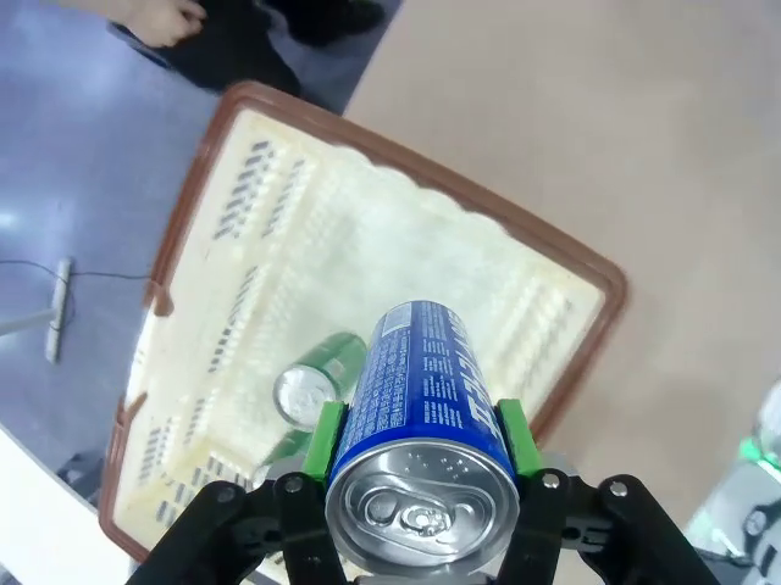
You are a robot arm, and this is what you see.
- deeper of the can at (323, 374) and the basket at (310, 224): basket
